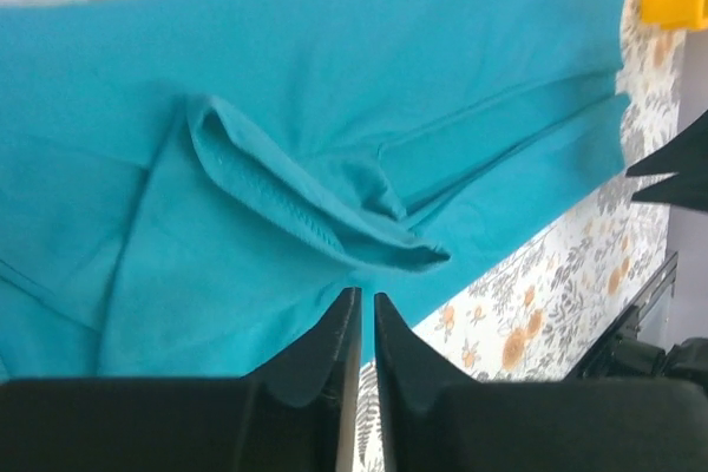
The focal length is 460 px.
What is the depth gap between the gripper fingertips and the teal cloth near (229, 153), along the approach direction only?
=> The teal cloth lies ahead of the gripper tips, along the gripper axis, by 7.0 cm.
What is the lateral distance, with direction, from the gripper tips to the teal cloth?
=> Taken left-right from the claw, the teal cloth is located 5.7 cm to the left.
